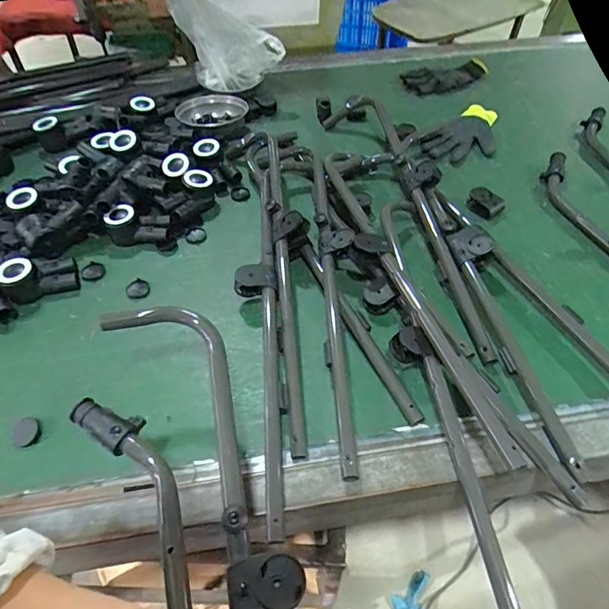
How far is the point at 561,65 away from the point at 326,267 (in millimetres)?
1009

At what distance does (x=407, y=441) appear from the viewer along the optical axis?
1.820ft

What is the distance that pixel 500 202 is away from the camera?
0.818m

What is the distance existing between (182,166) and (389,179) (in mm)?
388

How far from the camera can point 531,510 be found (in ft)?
4.214

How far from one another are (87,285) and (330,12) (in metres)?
1.023

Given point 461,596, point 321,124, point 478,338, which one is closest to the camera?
point 478,338

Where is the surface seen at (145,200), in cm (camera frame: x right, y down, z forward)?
(-27.5, -18.1, 80.3)

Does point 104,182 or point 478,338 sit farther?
point 104,182

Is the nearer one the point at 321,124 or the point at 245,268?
the point at 245,268

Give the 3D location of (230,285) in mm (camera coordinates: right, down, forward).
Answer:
(-114, -29, 719)

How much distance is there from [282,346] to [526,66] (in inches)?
42.40

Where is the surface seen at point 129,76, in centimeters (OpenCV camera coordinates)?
(-40.2, -52.3, 106.5)

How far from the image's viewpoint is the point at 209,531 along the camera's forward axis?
1.641 ft

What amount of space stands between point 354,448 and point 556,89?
1.064 meters

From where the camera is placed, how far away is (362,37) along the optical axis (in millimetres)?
2561

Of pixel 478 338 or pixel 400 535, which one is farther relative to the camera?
pixel 400 535

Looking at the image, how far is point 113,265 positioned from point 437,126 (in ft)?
2.349

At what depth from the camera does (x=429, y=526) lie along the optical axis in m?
1.288

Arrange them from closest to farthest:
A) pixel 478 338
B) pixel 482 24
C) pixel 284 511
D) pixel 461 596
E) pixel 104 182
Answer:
pixel 284 511 < pixel 478 338 < pixel 104 182 < pixel 461 596 < pixel 482 24

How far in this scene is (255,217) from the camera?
0.785 m

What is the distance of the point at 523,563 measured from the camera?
1.239m

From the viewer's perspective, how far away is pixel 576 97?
3.592ft
